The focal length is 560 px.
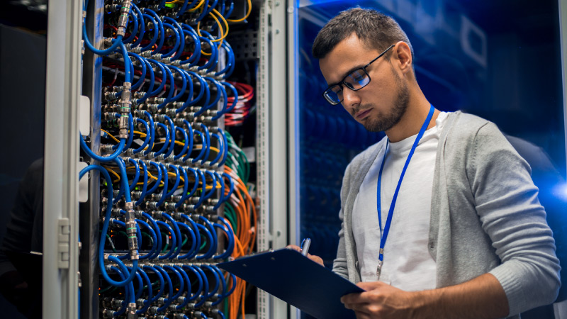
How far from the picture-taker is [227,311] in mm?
2666

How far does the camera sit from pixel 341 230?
2.12 m

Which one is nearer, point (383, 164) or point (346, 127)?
point (383, 164)

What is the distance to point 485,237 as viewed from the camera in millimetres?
1662

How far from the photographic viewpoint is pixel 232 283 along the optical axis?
2.65 metres

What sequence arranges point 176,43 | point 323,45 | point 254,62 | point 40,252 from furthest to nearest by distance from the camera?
point 254,62
point 176,43
point 323,45
point 40,252

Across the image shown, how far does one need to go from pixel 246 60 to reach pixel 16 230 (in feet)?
5.06

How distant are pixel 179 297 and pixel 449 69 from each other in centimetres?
150

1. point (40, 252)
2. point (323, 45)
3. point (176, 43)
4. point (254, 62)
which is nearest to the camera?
point (40, 252)

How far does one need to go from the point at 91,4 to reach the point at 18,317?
3.66 ft

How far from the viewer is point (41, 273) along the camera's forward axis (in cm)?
162

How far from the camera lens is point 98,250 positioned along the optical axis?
2.01m

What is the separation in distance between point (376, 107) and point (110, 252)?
3.78 feet

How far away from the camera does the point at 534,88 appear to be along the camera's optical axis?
2098mm

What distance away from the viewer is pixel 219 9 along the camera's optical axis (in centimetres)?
269

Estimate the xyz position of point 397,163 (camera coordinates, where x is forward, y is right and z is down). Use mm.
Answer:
(1938, 397, 14)

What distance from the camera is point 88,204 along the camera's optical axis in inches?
78.7

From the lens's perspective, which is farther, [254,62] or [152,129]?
[254,62]

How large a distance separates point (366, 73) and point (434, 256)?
63cm

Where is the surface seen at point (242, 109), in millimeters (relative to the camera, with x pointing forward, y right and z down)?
(2867, -210, -258)

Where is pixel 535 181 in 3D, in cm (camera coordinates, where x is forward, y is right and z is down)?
(205, 93, 8)

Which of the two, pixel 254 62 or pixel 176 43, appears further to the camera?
pixel 254 62

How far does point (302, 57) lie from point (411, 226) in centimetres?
123
